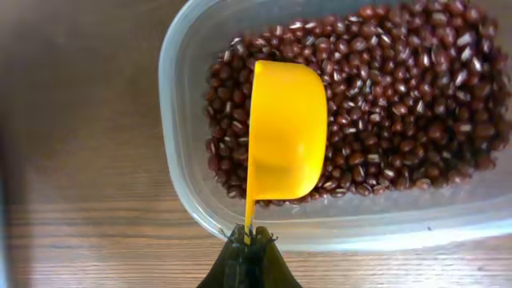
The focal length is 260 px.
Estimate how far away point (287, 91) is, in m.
0.10
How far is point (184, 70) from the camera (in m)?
0.12
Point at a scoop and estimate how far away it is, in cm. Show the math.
Location: (289, 102)
Endpoints: (249, 146), (324, 149)
Apparent size = sqrt((324 - 249)^2 + (149 - 146)^2) = 75 px
Actual size ≈ 3.0 cm
Distance = focal length * actual size / apparent size = 260 * 3.0 / 75 = 10.4 cm
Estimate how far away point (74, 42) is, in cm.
21.6
